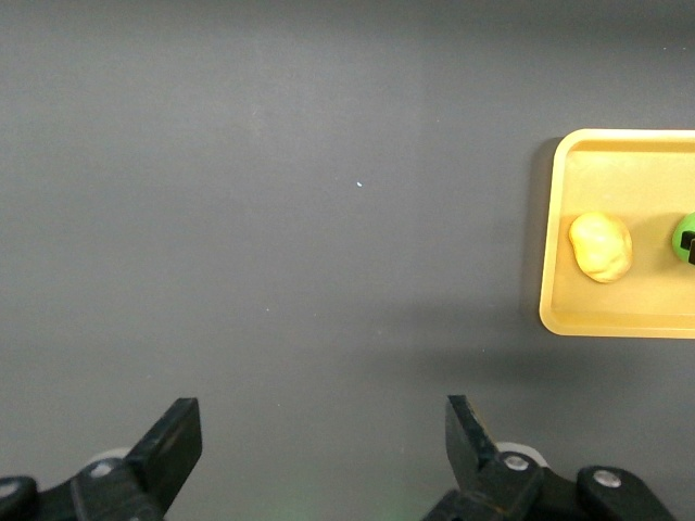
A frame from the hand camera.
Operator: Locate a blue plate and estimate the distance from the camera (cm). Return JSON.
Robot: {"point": null, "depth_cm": null}
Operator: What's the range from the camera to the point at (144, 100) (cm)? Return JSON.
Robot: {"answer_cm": 55.2}
